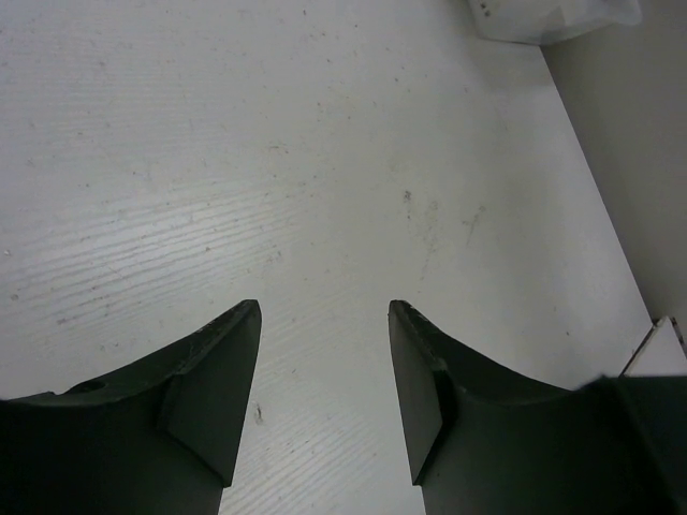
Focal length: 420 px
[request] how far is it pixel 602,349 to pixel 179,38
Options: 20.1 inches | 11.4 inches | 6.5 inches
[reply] 20.1 inches
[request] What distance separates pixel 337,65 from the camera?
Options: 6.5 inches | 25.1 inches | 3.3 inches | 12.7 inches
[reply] 12.7 inches
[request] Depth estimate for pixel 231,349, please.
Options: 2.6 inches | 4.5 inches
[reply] 4.5 inches
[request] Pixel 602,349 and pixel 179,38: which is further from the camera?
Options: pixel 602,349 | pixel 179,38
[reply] pixel 602,349
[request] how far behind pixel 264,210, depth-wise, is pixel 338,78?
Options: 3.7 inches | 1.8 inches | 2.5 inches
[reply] 2.5 inches
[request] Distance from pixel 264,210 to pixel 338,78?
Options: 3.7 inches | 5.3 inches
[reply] 5.3 inches
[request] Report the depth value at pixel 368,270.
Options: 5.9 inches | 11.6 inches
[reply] 11.6 inches
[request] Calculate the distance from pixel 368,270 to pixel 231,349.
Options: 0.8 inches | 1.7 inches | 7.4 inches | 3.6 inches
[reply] 7.4 inches
